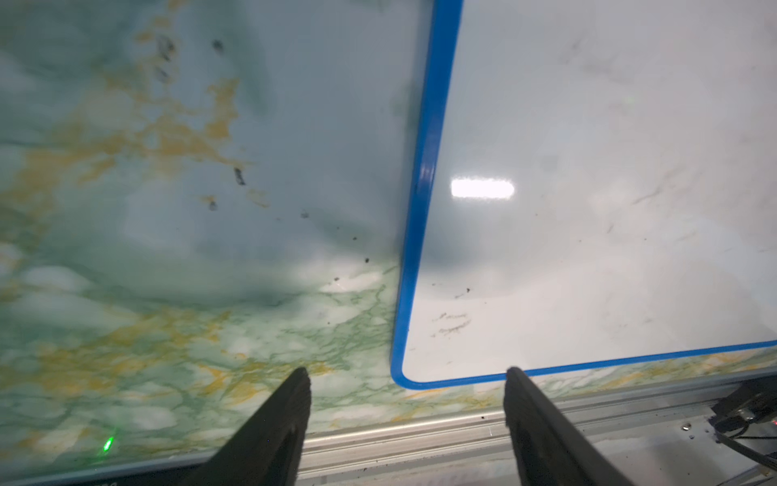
(1) In reach or out of reach: with a 10 in straight-line reach from the fingertips, is the blue strip at pixel (446, 17) within reach?
Solution: Yes.
(2) How does the blue strip at pixel (446, 17) compare with the blue-framed whiteboard at pixel (592, 235) in distance from the camera? Answer closer or farther.
Solution: Closer.
(3) What's the sideways direction that gets the gripper clear of the blue-framed whiteboard at pixel (592, 235)?
Solution: Left.
(4) To get the blue strip at pixel (446, 17) to the blue-framed whiteboard at pixel (592, 235), which way does it have to go in the frame: down or up?
Solution: Down.
